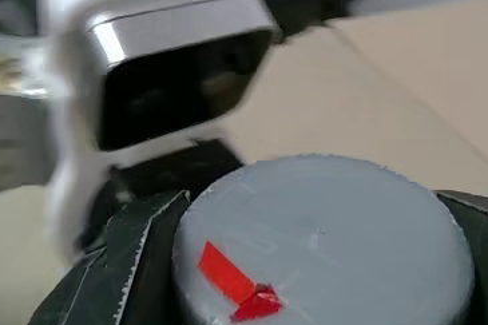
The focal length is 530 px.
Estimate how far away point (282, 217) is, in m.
0.087
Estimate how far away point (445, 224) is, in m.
0.085
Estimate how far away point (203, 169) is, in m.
0.153
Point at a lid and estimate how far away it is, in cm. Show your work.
Pixel: (321, 273)
Edges: (175, 280), (472, 280)
Apparent span = 472 - 175 = 297 px
Actual span ≈ 4.4 cm
Depth = focal length * actual span / apparent span = 530 * 4.4 / 297 = 7.9 cm
